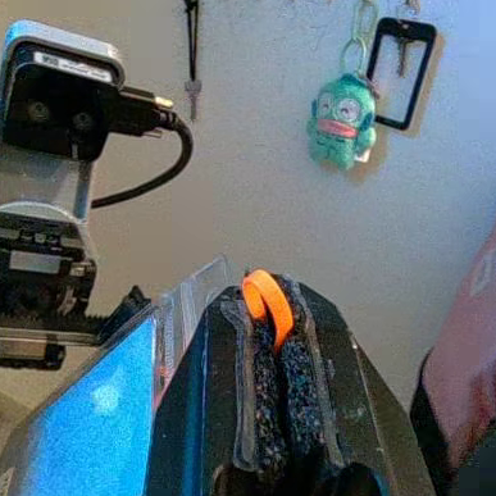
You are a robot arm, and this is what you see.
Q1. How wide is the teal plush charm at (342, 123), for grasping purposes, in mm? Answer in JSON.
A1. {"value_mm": 71}

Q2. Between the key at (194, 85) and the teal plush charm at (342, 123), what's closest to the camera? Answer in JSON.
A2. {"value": "teal plush charm"}

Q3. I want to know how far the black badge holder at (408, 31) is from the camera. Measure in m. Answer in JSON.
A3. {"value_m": 0.498}

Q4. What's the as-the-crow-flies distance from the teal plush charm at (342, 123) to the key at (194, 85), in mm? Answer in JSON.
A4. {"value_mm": 202}

